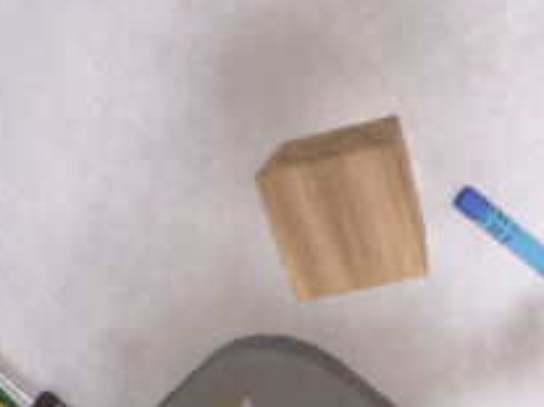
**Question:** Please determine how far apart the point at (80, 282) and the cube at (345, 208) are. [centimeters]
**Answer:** 12.8cm.

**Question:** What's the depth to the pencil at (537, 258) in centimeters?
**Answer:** 17.0cm.

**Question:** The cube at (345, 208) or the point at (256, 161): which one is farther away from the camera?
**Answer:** The point at (256, 161).

